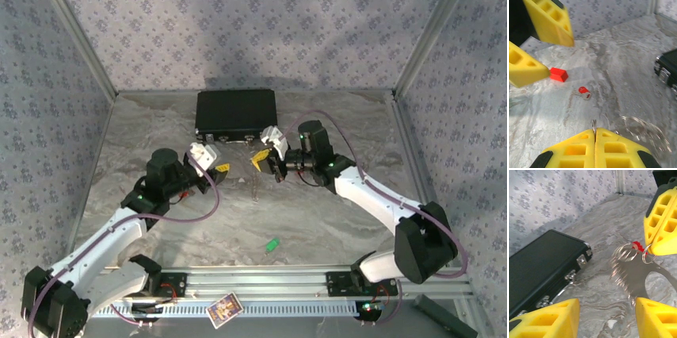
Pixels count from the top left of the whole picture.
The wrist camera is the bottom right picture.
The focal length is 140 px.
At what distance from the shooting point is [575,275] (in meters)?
0.422

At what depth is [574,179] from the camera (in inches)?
24.12

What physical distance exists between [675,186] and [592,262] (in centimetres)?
34.0

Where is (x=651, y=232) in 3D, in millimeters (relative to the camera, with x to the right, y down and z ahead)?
(60, -22, 135)

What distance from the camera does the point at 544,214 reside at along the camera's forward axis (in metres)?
0.571

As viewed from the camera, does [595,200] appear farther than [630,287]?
Yes

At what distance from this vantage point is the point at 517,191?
0.480 meters

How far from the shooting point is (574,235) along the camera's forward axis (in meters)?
0.579

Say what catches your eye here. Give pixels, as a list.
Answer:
- keyring (625, 254)

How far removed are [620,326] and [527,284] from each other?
238mm

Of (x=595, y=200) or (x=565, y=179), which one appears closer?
(x=565, y=179)

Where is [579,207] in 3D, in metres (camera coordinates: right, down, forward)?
(-0.063, -0.231, 0.680)

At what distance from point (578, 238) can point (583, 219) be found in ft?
0.474

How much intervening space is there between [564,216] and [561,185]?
5.11 inches

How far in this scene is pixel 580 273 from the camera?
0.425 m

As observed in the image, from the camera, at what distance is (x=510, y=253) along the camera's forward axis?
1.742ft

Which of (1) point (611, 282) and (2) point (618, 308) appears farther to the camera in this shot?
(1) point (611, 282)

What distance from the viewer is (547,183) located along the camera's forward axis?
21.19 inches
